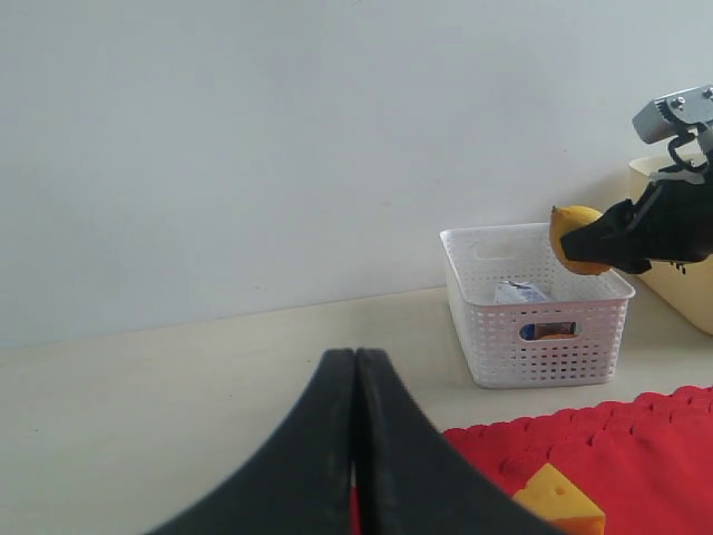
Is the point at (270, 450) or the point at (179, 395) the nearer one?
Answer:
the point at (270, 450)
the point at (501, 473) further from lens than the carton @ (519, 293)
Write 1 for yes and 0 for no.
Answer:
0
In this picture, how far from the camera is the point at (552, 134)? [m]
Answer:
0.59 meters
